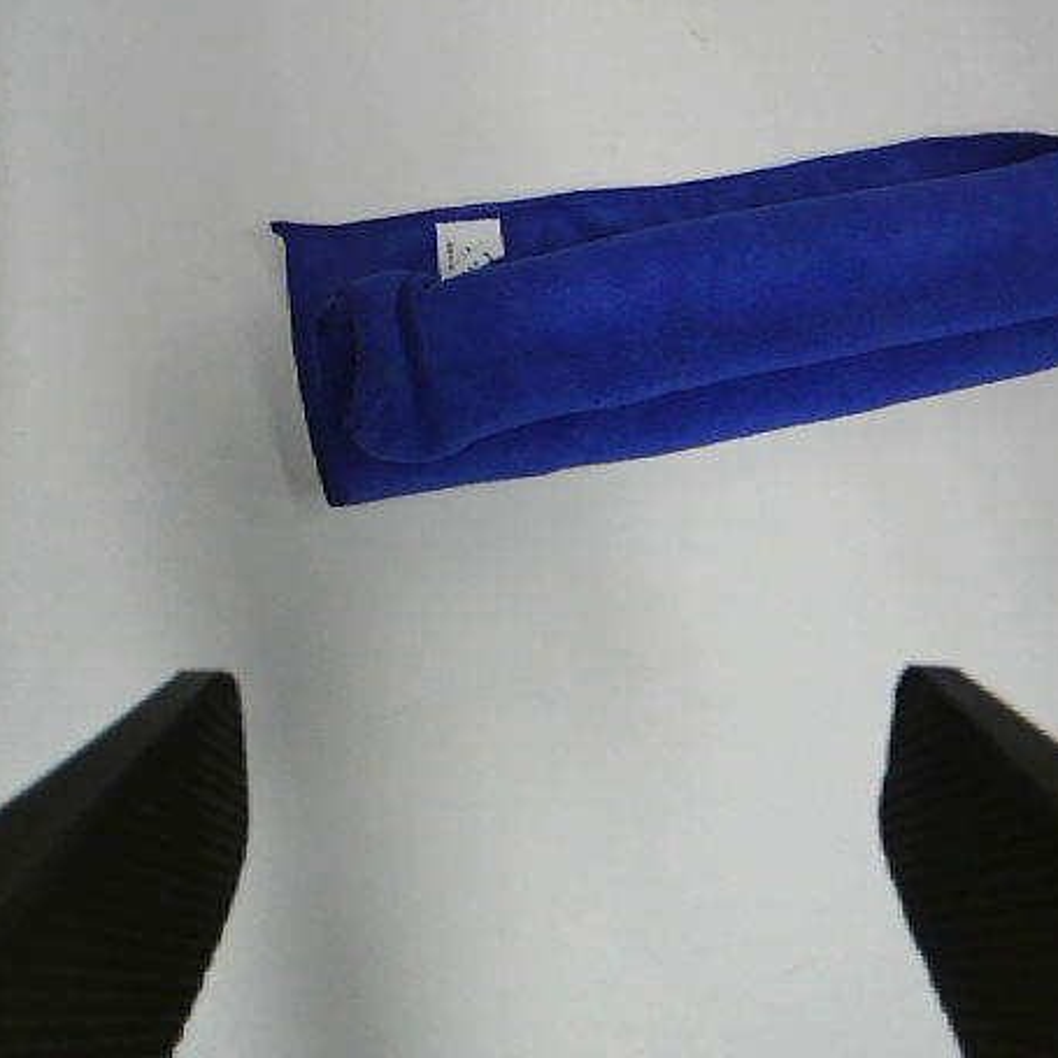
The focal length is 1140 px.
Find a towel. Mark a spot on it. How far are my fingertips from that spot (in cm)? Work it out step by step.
Where the fingertips would meet: pixel (564, 751), depth: about 12.1 cm
Towel: pixel (535, 336), depth: about 39.0 cm
Ahead = object depth - fingertip depth = 39.0 - 12.1 = 26.9 cm
Right of the fingertips: about -1.0 cm
Down from the fingertips: about -7.0 cm
Distance = sqrt(ahead^2 + right^2 + down^2) = sqrt(26.9^2 + (-1.0)^2 + (-7.0)^2) = 27.8 cm
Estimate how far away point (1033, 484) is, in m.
0.467
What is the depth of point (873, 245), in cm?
43.0
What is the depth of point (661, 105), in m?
0.461
